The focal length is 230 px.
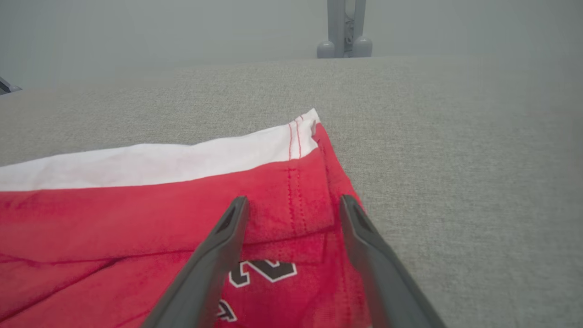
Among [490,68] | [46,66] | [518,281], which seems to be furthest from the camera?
[46,66]

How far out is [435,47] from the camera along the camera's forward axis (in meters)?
0.455

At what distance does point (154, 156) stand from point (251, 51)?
0.429 m

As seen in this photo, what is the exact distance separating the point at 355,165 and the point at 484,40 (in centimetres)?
49.5

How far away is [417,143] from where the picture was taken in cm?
13.5

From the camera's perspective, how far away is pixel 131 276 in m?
0.103

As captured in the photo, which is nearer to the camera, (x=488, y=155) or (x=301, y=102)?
(x=488, y=155)

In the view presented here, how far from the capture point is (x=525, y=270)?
0.276ft

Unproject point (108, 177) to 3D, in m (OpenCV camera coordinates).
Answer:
(-0.113, 0.009, 0.136)

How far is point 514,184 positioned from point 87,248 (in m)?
0.218

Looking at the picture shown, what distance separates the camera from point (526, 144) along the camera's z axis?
12.1 cm

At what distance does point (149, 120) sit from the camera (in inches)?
8.31

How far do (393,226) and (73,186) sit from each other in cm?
18.5

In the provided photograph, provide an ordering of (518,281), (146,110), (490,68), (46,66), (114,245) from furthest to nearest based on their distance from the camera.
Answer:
1. (46,66)
2. (146,110)
3. (490,68)
4. (114,245)
5. (518,281)

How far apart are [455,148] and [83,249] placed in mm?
208

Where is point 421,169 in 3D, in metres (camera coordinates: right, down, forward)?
(0.071, 0.003, 0.123)

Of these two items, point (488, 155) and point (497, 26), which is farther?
point (497, 26)

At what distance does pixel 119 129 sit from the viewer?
0.691 ft

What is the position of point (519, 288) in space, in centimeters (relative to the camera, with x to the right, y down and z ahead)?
(9.0, 4.9, 8.1)

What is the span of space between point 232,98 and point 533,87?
22.6 centimetres

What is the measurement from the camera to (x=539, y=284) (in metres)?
0.080

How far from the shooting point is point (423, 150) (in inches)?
5.16

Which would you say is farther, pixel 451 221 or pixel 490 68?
pixel 490 68
